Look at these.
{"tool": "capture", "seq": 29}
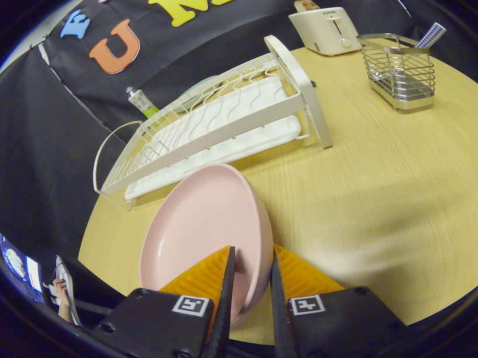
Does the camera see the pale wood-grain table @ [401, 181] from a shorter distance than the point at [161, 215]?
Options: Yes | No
Yes
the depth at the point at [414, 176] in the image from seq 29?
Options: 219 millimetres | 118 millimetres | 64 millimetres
118 millimetres
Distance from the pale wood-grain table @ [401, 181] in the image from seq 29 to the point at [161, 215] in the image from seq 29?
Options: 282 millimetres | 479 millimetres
282 millimetres
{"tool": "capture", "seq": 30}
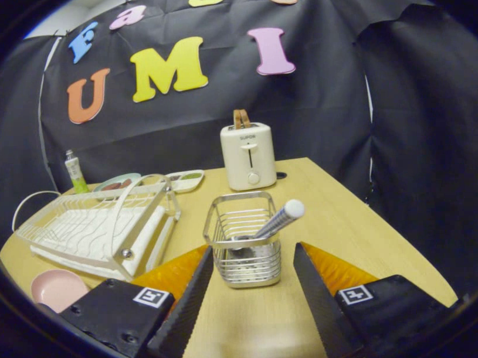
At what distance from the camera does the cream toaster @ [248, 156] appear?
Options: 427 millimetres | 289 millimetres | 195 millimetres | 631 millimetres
427 millimetres
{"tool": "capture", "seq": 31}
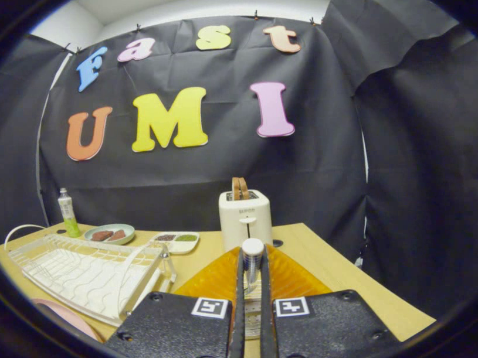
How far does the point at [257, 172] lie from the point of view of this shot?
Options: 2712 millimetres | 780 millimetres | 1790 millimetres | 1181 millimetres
780 millimetres
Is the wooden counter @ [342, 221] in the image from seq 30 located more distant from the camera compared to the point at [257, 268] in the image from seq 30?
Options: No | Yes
Yes
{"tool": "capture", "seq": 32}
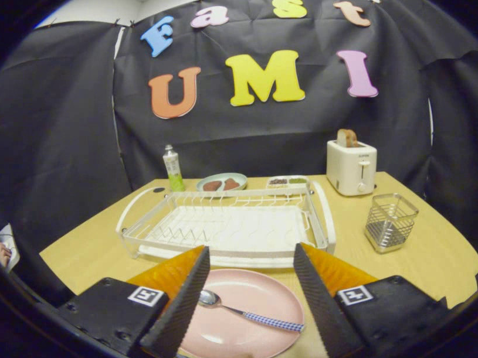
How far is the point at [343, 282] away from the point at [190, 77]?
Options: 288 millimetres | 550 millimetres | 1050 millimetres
1050 millimetres
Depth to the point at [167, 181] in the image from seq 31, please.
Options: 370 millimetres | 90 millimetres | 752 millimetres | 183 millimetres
752 millimetres
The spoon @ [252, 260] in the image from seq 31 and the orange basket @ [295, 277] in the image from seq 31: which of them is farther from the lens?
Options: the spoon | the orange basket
the spoon
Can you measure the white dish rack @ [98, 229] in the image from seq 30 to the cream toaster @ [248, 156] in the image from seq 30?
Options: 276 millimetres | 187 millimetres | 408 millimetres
408 millimetres
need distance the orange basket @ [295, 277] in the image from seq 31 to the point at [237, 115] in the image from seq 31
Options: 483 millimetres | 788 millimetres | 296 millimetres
788 millimetres
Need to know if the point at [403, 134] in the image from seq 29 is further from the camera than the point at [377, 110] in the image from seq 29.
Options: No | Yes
No
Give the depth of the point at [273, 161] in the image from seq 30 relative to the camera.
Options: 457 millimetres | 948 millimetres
457 millimetres
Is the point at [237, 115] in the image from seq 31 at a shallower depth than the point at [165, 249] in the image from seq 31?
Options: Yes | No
No
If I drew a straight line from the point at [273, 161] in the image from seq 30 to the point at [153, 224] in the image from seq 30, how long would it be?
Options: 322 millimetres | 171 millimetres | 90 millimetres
322 millimetres
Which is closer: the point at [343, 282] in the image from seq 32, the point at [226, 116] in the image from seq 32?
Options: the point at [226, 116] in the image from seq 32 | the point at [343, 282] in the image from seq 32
the point at [343, 282] in the image from seq 32
